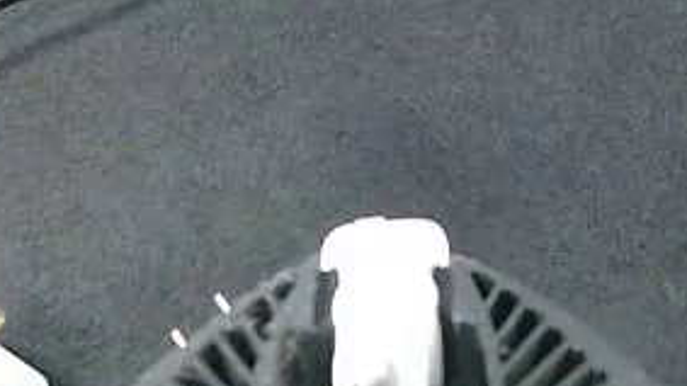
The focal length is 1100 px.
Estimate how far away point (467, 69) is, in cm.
26.9
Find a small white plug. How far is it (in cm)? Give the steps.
Position in the image: (387, 341)
Opposite edges: (333, 326), (440, 326)
Span in the image = 440 − 333 = 107 px
Physical span ≈ 1.2 cm
Distance = focal length × physical span / span in the image = 1100 × 1.2 / 107 = 12.3 cm
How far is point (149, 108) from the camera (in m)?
0.29
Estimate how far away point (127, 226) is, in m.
0.28
